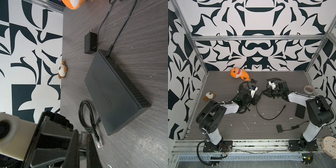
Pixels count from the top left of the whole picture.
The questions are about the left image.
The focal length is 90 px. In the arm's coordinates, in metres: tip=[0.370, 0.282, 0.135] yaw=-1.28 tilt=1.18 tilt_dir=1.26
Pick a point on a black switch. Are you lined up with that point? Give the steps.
Black switch: at (115, 94)
Where the gripper would land if it went straight down: (152, 121)
Gap right in the picture ≈ -0.050 m
Gap up in the picture ≈ 0.039 m
Picture right, in the arm's axes = (cos(yaw), sin(yaw)) = (cos(-1.28), sin(-1.28)) = (0.287, -0.958)
Picture up, in the arm's axes = (-sin(yaw), cos(yaw)) = (0.958, 0.287)
Move = gap right * picture right + gap up * picture up = -0.050 * (0.287, -0.958) + 0.039 * (0.958, 0.287) = (0.023, 0.059) m
Goal = tip + move = (0.370, 0.282) + (0.023, 0.059) = (0.393, 0.341) m
Length of the move = sqrt(0.023^2 + 0.059^2) = 0.063 m
Lined up (within 0.02 m)? 0.063 >= 0.02, so no
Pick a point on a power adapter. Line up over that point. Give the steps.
Power adapter: at (90, 42)
Where the gripper would land if it went straight down: (152, 121)
Gap right in the picture ≈ -0.136 m
Gap up in the picture ≈ 0.176 m
Picture right, in the arm's axes = (cos(yaw), sin(yaw)) = (cos(-1.28), sin(-1.28)) = (0.287, -0.958)
Picture up, in the arm's axes = (-sin(yaw), cos(yaw)) = (0.958, 0.287)
Move = gap right * picture right + gap up * picture up = -0.136 * (0.287, -0.958) + 0.176 * (0.958, 0.287) = (0.130, 0.181) m
Goal = tip + move = (0.370, 0.282) + (0.130, 0.181) = (0.500, 0.463) m
Length of the move = sqrt(0.130^2 + 0.181^2) = 0.223 m
Lined up to begin with (within 0.02 m)? 0.223 >= 0.02, so no
